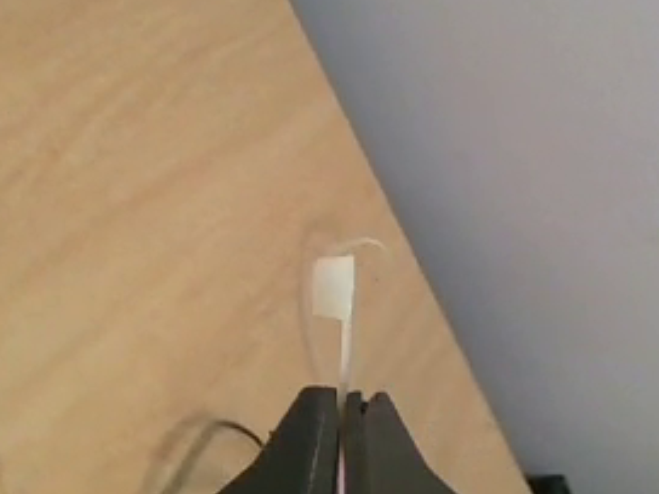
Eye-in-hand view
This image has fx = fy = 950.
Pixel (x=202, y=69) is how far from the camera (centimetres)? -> 51.7 cm
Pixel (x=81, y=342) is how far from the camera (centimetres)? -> 36.6 cm
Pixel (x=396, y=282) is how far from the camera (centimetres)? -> 65.2 cm
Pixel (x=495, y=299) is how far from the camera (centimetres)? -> 77.8 cm
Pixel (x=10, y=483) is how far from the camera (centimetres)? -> 31.3 cm
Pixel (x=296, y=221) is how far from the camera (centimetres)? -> 55.5 cm
